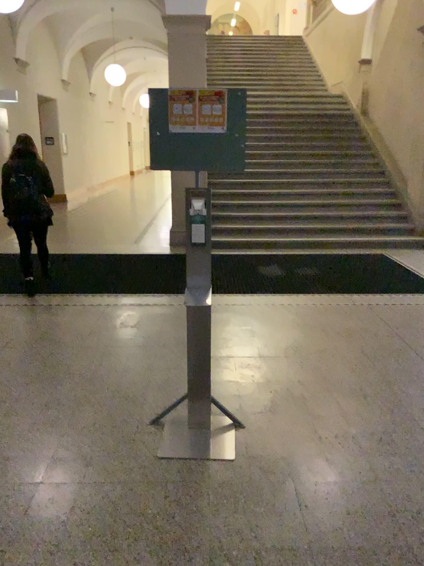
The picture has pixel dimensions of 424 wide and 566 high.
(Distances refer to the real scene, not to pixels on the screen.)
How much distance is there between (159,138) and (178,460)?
65.1 inches

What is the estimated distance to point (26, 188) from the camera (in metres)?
4.73

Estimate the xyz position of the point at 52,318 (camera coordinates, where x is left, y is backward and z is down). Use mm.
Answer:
(1459, -4423, 327)

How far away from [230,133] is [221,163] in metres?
0.15

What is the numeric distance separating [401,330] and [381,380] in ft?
3.48

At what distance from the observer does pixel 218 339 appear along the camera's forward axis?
4.01m

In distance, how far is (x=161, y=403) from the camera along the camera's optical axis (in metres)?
3.02

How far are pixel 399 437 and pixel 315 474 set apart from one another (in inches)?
23.9

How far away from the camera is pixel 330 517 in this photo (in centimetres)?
209

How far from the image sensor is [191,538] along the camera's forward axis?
1.98 meters

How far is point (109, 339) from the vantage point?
13.1ft

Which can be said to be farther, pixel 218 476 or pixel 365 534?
pixel 218 476

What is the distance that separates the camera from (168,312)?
15.2 ft

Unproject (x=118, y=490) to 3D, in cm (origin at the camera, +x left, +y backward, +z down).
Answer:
(43, -224, 96)

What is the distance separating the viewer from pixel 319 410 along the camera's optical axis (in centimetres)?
293

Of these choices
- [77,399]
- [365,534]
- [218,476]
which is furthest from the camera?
[77,399]

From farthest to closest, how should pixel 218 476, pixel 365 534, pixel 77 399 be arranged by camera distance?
pixel 77 399 → pixel 218 476 → pixel 365 534

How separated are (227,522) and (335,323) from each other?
2596 mm

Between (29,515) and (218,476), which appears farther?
(218,476)

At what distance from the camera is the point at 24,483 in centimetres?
228

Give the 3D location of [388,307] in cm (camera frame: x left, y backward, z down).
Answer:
(-175, -483, 24)

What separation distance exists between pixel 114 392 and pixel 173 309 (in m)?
1.64

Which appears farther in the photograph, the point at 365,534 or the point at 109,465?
the point at 109,465
